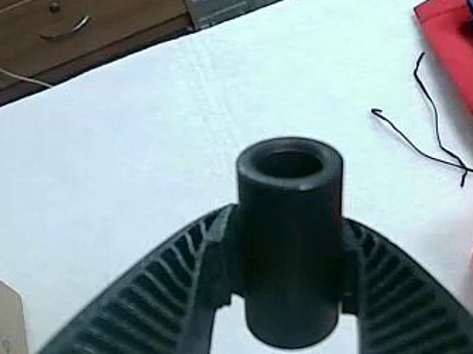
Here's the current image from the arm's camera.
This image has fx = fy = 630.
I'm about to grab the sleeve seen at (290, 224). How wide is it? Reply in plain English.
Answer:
0.022 metres or so.
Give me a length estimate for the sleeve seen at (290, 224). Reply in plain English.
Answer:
Maybe 0.045 metres.
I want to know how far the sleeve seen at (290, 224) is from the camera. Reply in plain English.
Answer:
Somewhere near 0.120 metres.
